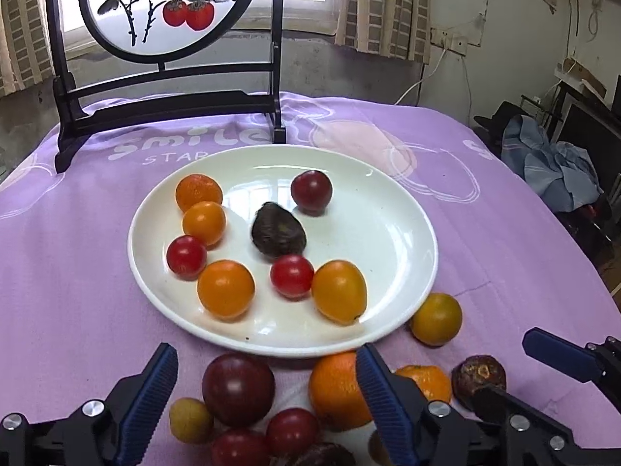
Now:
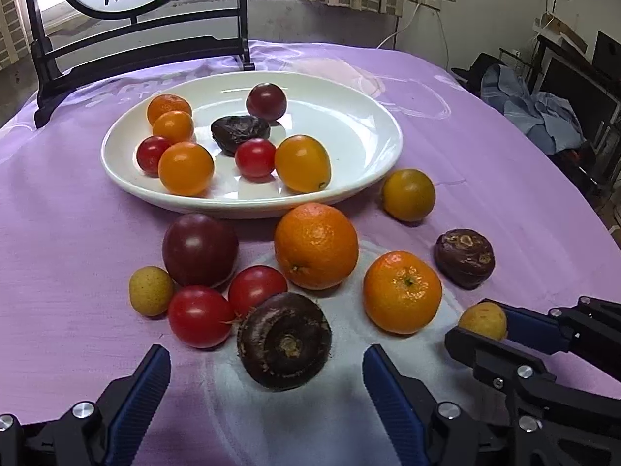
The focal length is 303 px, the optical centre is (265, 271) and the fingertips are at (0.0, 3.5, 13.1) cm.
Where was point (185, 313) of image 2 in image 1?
[227, 455]
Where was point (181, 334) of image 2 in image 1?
out of view
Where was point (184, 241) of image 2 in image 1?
[226, 384]
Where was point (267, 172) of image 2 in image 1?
[303, 293]
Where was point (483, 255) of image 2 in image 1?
[497, 386]
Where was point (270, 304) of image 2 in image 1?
[307, 455]
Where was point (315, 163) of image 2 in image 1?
[353, 296]
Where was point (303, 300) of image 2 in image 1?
[337, 451]
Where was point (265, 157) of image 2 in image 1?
[302, 280]
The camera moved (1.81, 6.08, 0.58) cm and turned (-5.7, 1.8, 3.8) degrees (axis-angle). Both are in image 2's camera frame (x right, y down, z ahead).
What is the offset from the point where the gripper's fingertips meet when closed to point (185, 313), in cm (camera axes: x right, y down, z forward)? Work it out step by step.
Same point in image 1: (227, 455)
Lens distortion: too large to triangulate
Depth by eye ≈ 13.2 cm
Right of the camera = (x − centre x) × depth ÷ focal length = (185 − 265) × 13.2 ÷ 303 = -3.5 cm
Down from the camera = (y − centre y) × depth ÷ focal length = (313 − 271) × 13.2 ÷ 303 = 1.8 cm
Offset = (right, down, depth) − fingertips = (-3.5, 1.8, 13.2) − (0.0, 3.5, 13.1) = (-3.5, -1.7, 0.1) cm
Between the fingers? maybe
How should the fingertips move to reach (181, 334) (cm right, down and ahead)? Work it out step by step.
Same point in image 1: out of view, so can't triangulate
Depth by eye ≈ 13.3 cm
Right of the camera ≈ -3.9 cm
Down from the camera ≈ 2.9 cm
Offset = (right, down, depth) − fingertips = (-3.9, 2.9, 13.3) − (0.0, 3.5, 13.1) = (-3.9, -0.6, 0.2) cm
Between the fingers? maybe
